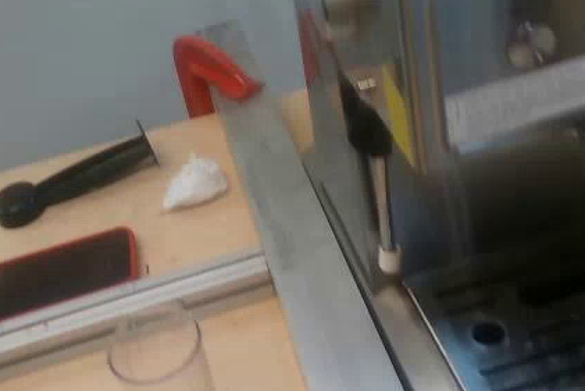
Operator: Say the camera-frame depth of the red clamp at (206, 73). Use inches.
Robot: 31.2
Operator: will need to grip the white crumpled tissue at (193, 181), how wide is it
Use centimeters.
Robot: 5.4
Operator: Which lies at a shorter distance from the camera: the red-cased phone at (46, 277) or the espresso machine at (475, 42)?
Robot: espresso machine
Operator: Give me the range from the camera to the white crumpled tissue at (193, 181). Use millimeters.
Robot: 731
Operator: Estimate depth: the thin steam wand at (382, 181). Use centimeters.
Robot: 48.9
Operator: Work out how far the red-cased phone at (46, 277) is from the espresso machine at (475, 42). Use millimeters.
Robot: 447
